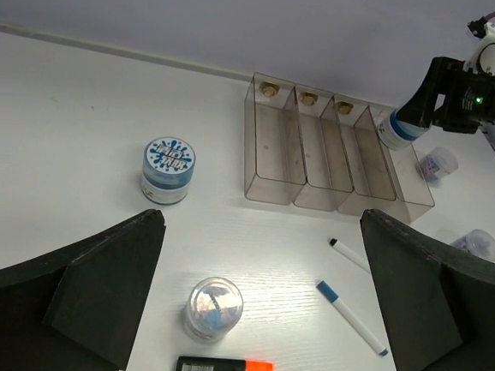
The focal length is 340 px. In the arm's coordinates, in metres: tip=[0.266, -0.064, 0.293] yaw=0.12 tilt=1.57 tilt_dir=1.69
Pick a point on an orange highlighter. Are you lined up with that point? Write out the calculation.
Orange highlighter: pixel (191, 367)
Going straight down, the gripper lands at: (182, 351)
Gap right in the picture ≈ 0.010 m
Gap up in the picture ≈ -0.016 m
Picture right, in the arm's axes = (cos(yaw), sin(yaw)) = (cos(0.12), sin(0.12)) = (0.993, 0.120)
Picture up, in the arm's axes = (-sin(yaw), cos(yaw)) = (-0.120, 0.993)
Move = gap right · picture right + gap up · picture up = 0.010 · (0.993, 0.120) + (-0.016) · (-0.120, 0.993) = (0.012, -0.015) m
Goal = tip + move = (0.266, -0.064) + (0.012, -0.015) = (0.278, -0.079) m
Length of the move = √(0.012² + (-0.015)²) = 0.019 m
Lined up (within 0.02 m)? 0.019 < 0.02, so yes
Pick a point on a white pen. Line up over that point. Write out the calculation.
White pen: pixel (325, 289)
Going straight down, the gripper lands at: (182, 351)
Gap right in the picture ≈ 0.178 m
Gap up in the picture ≈ 0.089 m
Picture right, in the arm's axes = (cos(yaw), sin(yaw)) = (cos(0.12), sin(0.12)) = (0.993, 0.120)
Picture up, in the arm's axes = (-sin(yaw), cos(yaw)) = (-0.120, 0.993)
Move = gap right · picture right + gap up · picture up = 0.178 · (0.993, 0.120) + 0.089 · (-0.120, 0.993) = (0.166, 0.110) m
Goal = tip + move = (0.266, -0.064) + (0.166, 0.110) = (0.432, 0.046) m
Length of the move = √(0.166² + 0.110²) = 0.199 m
Already lined up (within 0.02 m)? 0.199 ≥ 0.02, so no
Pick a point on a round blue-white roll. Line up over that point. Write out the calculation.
Round blue-white roll: pixel (168, 157)
Going straight down, the gripper lands at: (182, 351)
Gap right in the picture ≈ -0.060 m
Gap up in the picture ≈ 0.203 m
Picture right, in the arm's axes = (cos(yaw), sin(yaw)) = (cos(0.12), sin(0.12)) = (0.993, 0.120)
Picture up, in the arm's axes = (-sin(yaw), cos(yaw)) = (-0.120, 0.993)
Move = gap right · picture right + gap up · picture up = -0.060 · (0.993, 0.120) + 0.203 · (-0.120, 0.993) = (-0.084, 0.194) m
Goal = tip + move = (0.266, -0.064) + (-0.084, 0.194) = (0.182, 0.130) m
Length of the move = √((-0.084)² + 0.194²) = 0.211 m
Already lined up (within 0.02 m)? 0.211 ≥ 0.02, so no
